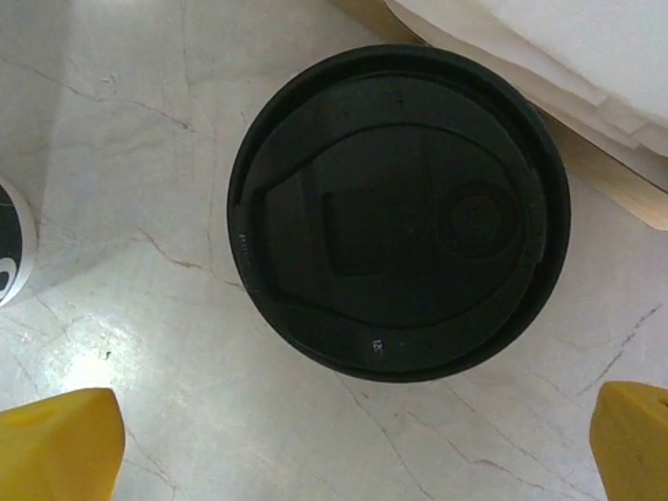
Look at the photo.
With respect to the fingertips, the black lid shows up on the right side of the frame.
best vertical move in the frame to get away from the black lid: down
